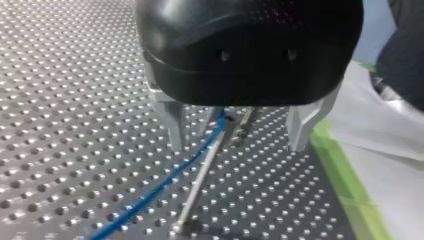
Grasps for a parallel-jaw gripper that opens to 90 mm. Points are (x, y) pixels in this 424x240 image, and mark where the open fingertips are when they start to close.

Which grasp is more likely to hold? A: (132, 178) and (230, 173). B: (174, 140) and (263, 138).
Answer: B

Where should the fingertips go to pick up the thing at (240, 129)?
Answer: [[181, 138], [261, 144]]

